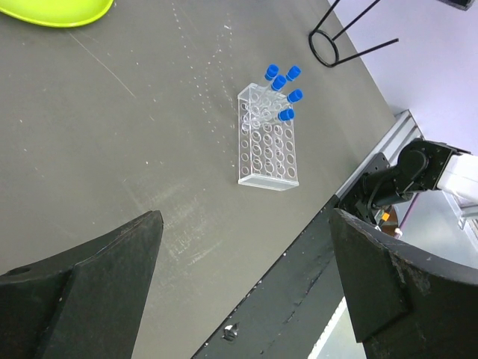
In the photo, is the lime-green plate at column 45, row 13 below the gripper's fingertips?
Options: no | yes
no
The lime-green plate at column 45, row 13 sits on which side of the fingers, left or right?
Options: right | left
left
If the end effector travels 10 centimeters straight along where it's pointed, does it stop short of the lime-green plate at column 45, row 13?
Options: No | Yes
Yes
